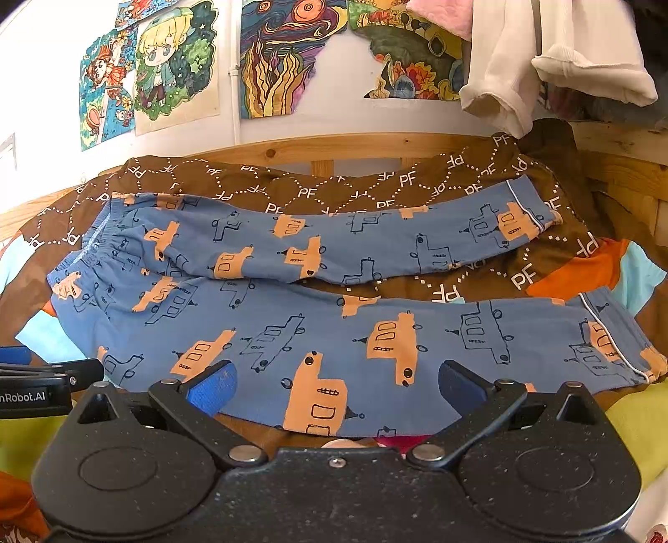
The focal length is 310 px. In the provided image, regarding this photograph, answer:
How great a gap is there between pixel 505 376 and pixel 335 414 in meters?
0.13

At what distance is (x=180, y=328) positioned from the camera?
1.032 feet

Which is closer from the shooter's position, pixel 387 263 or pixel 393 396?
pixel 393 396

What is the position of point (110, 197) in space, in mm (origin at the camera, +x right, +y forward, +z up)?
(-358, 381, 142)

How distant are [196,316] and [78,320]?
151mm

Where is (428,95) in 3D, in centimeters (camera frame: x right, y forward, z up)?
(20.7, 60.2, 44.7)

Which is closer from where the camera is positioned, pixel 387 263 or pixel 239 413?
pixel 239 413

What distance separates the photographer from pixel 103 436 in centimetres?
5.0

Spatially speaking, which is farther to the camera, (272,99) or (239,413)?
(272,99)

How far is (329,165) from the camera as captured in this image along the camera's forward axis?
0.62 m

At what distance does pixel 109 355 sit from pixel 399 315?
29.6 cm

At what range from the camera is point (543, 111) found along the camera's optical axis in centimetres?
53.3

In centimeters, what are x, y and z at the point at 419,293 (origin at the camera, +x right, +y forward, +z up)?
(9.0, 34.0, -0.5)

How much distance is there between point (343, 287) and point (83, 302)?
0.32 meters

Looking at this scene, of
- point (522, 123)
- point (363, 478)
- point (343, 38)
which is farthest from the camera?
point (343, 38)

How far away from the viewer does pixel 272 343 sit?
0.28m

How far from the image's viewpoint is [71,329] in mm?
256

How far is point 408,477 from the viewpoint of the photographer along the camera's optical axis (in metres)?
0.05

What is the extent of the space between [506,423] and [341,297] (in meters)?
0.28

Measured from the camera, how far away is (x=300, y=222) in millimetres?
469

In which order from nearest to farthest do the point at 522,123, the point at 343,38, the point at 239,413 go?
the point at 239,413
the point at 522,123
the point at 343,38

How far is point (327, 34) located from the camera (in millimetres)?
547

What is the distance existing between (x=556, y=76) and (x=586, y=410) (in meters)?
0.43
